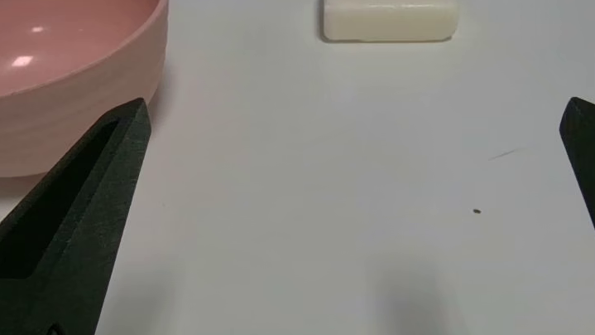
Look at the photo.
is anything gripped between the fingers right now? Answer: No, the space between the fingers is empty.
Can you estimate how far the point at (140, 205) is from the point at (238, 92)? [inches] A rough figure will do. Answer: Somewhere around 4 in.
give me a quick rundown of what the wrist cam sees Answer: The camera is looking at a white surface between two black gripper fingers. Part of a pink bowl is at the upper left, and a cream-colored block-like object is cut off by the top edge. There's also a small dark speck and a faint mark on the right side of the surface.
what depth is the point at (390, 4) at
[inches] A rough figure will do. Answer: Roughly 13 in.
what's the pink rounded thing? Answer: It looks like a bowl, only partly in frame.
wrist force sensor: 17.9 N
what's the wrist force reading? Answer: 17.9 N
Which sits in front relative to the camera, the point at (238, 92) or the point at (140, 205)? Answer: That would be the point at (140, 205).
